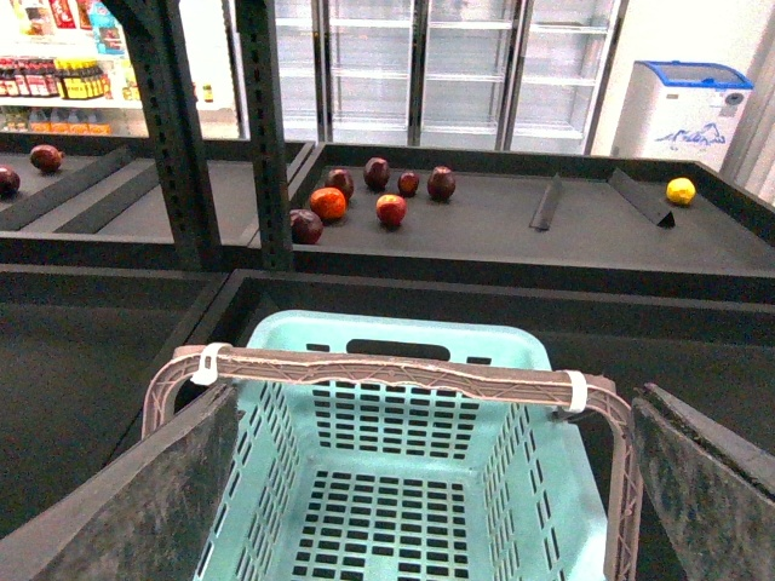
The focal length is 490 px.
What's the approach-axis offset to the handle at 389,368 from the fingertips? Roughly is fine. Reply in plain English.
It's 14 cm.
